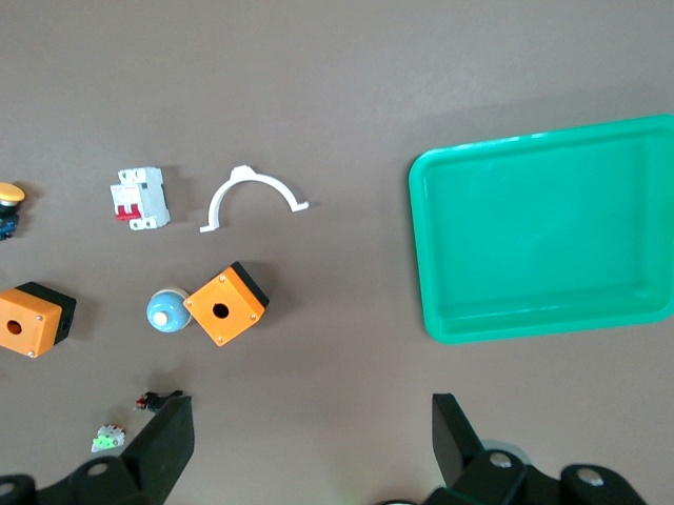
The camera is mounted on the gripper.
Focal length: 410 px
How far back from the lens is the spot at pixel (x=224, y=276)?
=> About 52.4 cm from the camera.
Report the point-to-point distance between the green tray at (x=548, y=231) and the spot at pixel (x=420, y=28).
=> About 30.6 cm.
Is the camera more than 30 cm away from the green tray at (x=548, y=231)?
=> yes
Range to the spot at pixel (x=77, y=244)?
=> About 59.6 cm.
How far is the spot at pixel (x=420, y=28) from me, looking through this camera?
=> Around 49.0 cm.
Could you estimate how far the spot at pixel (x=471, y=312) is from the camera?
=> 57.6 cm, roughly.
What's the depth to the spot at pixel (x=610, y=208)?
=> I'd say 52.5 cm.
